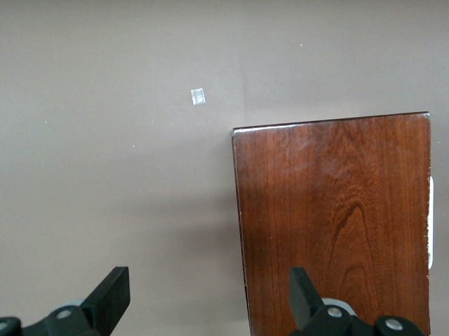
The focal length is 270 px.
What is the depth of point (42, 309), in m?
0.600
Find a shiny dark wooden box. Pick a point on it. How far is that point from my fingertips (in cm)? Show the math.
Where the fingertips would meet: at (209, 273), depth ≈ 16.4 cm
Shiny dark wooden box: at (336, 223), depth ≈ 36.9 cm
Ahead = object depth − fingertip depth = 36.9 − 16.4 = 20.5 cm
Right of the fingertips ≈ 16.0 cm
Down from the fingertips ≈ 0.9 cm
Straight-line distance = √(ahead² + right² + down²) = √(20.5² + 16.0² + 0.9²) = 26.0 cm
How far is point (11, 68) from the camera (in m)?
0.538
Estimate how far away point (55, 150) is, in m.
0.558
